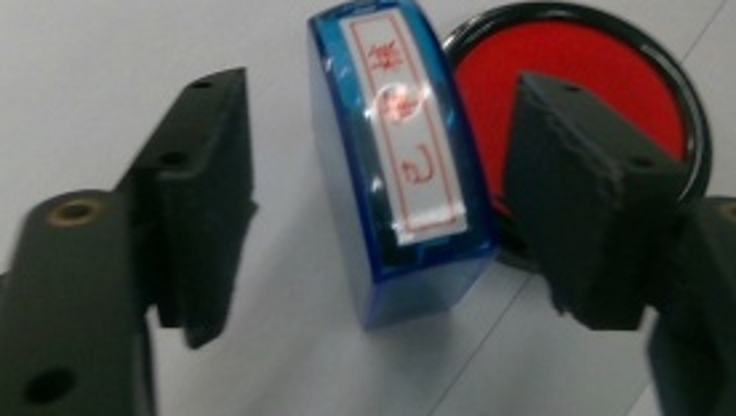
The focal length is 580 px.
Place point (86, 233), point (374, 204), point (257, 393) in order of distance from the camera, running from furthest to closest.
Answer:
1. point (257, 393)
2. point (374, 204)
3. point (86, 233)

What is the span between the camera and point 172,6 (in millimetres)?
156

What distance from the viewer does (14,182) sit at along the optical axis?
139mm

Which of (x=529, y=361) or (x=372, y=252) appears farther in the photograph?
(x=529, y=361)

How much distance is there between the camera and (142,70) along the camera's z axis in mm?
150

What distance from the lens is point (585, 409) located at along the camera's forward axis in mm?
128

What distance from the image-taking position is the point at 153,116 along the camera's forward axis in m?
0.146

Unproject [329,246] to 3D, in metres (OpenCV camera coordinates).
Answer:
(-0.009, 0.009, 0.137)

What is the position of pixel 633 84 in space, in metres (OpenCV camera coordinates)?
(0.063, -0.030, 0.139)

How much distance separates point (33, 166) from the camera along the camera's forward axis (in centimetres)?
14.1

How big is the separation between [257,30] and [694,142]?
0.367 ft

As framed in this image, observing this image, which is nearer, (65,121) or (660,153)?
(660,153)

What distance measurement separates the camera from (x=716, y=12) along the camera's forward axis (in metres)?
0.161

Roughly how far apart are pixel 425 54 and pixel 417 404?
0.074 meters

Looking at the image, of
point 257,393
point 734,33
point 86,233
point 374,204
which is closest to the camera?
point 86,233

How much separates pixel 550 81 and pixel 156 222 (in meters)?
0.069

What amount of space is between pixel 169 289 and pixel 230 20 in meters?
0.099

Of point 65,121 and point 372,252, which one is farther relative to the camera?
point 65,121

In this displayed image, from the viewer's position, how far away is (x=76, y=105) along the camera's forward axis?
146mm

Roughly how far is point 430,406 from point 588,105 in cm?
7.1

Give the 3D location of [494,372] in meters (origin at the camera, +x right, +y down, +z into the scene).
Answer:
(0.027, 0.035, 0.129)

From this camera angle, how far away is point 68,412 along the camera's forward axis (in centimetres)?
4.9
